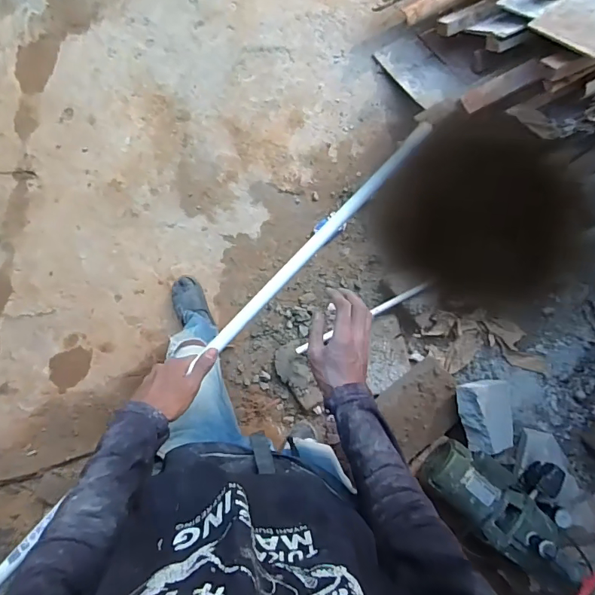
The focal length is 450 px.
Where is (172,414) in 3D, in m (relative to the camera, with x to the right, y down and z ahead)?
(-0.160, 0.150, 0.567)

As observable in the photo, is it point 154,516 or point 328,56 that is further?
point 328,56

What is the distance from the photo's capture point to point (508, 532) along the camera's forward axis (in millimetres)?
1203

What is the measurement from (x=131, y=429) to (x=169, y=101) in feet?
4.142

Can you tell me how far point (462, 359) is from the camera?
150.6cm

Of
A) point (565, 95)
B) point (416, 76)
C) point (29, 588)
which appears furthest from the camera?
point (416, 76)

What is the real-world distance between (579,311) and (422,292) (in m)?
0.507

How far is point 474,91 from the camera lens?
1.335 metres

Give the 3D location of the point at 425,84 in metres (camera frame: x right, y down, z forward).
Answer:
(0.412, -0.693, 1.487)

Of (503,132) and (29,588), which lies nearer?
(29,588)

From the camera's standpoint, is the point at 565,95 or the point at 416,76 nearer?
the point at 565,95

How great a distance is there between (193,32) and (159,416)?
138.0cm

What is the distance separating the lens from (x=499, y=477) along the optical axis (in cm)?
124.5

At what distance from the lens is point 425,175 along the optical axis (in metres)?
1.449

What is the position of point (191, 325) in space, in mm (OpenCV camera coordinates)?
(-287, 76, 1199)

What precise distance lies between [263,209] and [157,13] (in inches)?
28.70

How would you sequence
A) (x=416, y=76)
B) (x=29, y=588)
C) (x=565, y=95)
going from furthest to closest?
(x=416, y=76), (x=565, y=95), (x=29, y=588)

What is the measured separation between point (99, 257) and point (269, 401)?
28.63 inches

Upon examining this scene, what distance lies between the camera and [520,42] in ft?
4.225

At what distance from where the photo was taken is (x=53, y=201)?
1.424m

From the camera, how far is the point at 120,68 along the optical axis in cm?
145.5

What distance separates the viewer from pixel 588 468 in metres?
1.456

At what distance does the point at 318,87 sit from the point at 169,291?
2.763 feet
